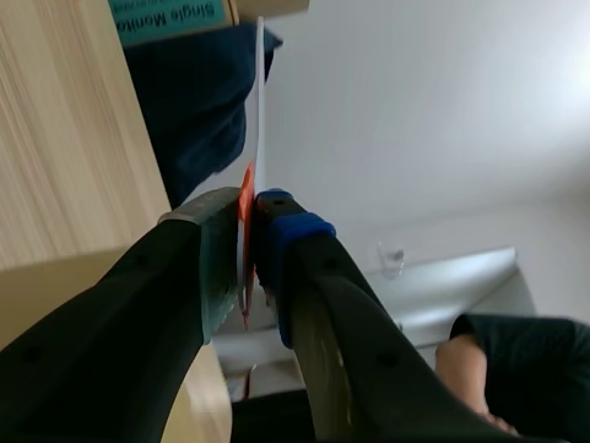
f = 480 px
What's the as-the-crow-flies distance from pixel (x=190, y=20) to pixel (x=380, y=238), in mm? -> 2106 mm
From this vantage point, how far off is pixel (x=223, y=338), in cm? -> 244.2 cm
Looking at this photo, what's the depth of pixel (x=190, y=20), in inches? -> 21.2 in
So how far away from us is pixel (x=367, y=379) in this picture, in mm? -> 63 mm
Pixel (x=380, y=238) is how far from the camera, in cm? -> 253.8 cm
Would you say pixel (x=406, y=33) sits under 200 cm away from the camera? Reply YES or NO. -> YES
